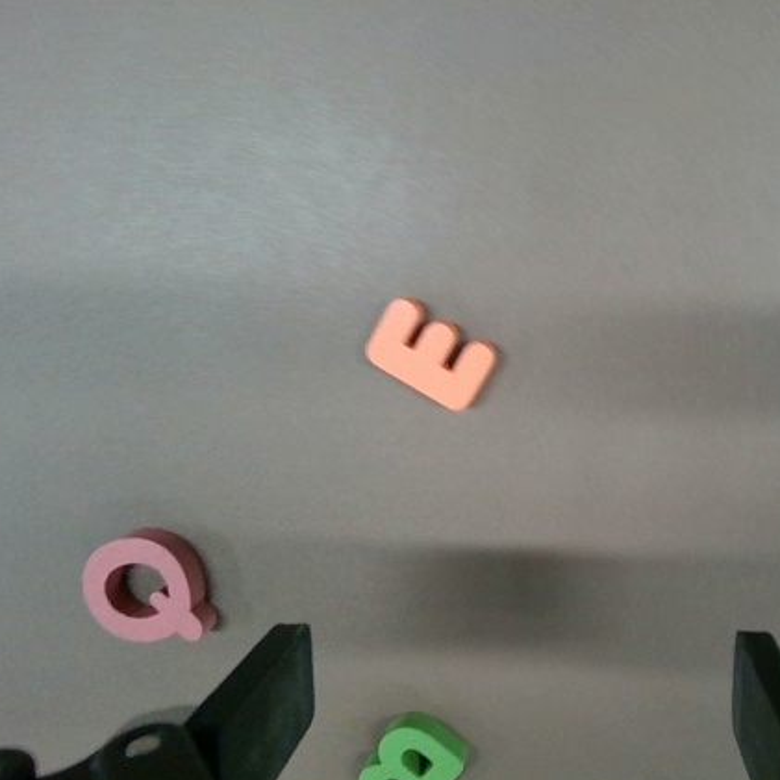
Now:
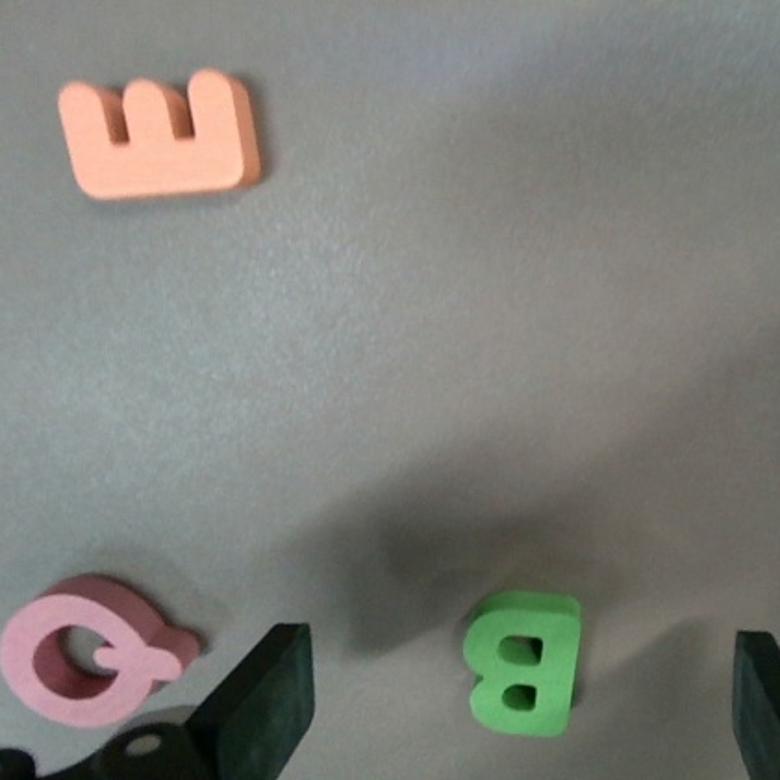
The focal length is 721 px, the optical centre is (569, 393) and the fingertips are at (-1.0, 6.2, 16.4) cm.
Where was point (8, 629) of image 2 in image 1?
[101, 548]
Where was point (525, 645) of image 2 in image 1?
[418, 761]
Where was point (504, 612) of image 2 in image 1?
[421, 733]
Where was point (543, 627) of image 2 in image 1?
[439, 756]
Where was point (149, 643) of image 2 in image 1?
[191, 606]
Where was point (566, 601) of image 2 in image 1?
[460, 748]
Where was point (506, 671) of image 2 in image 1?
[397, 768]
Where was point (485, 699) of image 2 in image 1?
[372, 777]
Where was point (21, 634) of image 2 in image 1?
[108, 556]
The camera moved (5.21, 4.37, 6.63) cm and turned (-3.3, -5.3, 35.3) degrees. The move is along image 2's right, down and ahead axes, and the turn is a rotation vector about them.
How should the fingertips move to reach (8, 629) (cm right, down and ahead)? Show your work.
Match in image 1: (101, 548)
Lens distortion: small
Corrected for the turn = (101, 548) rotated by (3.3, 5.3, -35.3) degrees = (344, 708)
Disparity in x = 344 - 8 = 336 px
Pixels from centre = 344 - 569 = -225 px
Depth = (focal length * move right - pixels from centre * move ahead) / disparity = (721 * 5.21 - (-225) * 6.63) / 336 = (3756.41 - (-1491.75)) / 336 = 5248.16 / 336 = 15.6 cm
Right of the camera ≈ -12.3 cm
Down from the camera ≈ 5.2 cm
From the fingertips = (right, down, depth) - fingertips = (-12.3, 5.2, 15.6) - (-1.0, 6.2, 16.4) = (-11.3, -1.0, -0.8) cm
Would closing now pinch that exact spot? no
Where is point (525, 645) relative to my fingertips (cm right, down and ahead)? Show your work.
Match in image 1: (418, 761)
Lens distortion: small
Corrected for the turn = (418, 761) rotated by (3.3, 5.3, -35.3) degrees = (706, 711)
Disparity in x = 706 - 525 = 181 px
Pixels from centre = 706 - 569 = 137 px
Depth = (focal length * move right - pixels from centre * move ahead) / disparity = (721 * 5.21 - 137 * 6.63) / 181 = (3756.41 - 908.31) / 181 = 2848.1 / 181 = 15.7 cm
Right of the camera = (x - centre x) * depth / focal length = (525 - 569) * 15.7 / 721 = -1.0 cm
Down from the camera = (y - centre y) * depth / focal length = (645 - 393) * 15.7 / 721 = 5.5 cm
From the fingertips = (right, down, depth) - fingertips = (-1.0, 5.5, 15.7) - (-1.0, 6.2, 16.4) = (0.0, -0.7, -0.7) cm
Would closing now pinch that exact spot? yes
